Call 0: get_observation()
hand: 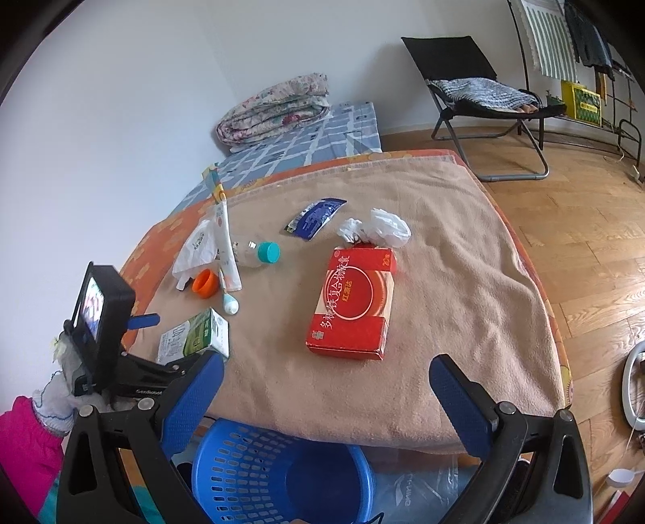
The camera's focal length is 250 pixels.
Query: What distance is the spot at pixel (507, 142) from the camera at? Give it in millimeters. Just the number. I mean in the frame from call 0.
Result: 1116
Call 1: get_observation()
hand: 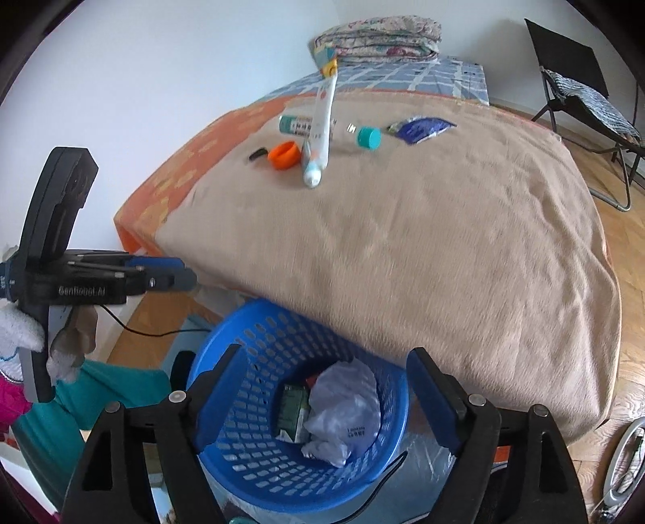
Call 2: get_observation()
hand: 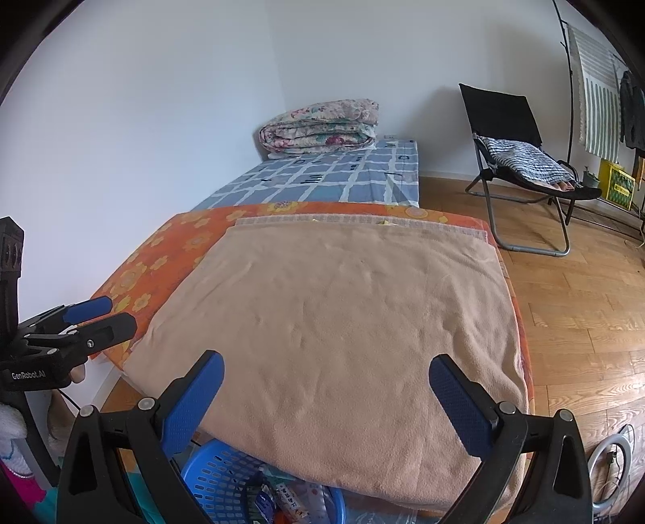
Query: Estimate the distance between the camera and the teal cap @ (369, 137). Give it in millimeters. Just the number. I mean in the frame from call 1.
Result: 278
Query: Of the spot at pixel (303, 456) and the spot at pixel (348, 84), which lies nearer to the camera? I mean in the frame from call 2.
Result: spot at pixel (303, 456)
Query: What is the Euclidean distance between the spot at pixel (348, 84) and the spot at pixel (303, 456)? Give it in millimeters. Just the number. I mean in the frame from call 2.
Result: 2017
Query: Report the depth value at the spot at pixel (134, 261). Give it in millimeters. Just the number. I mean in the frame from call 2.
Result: 703
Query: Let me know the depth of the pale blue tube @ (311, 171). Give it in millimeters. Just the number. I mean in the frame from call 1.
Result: 271
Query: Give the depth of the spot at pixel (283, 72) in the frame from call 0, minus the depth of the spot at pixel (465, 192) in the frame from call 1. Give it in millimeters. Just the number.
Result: 1102
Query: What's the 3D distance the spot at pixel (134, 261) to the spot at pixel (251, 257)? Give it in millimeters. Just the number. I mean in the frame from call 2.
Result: 553
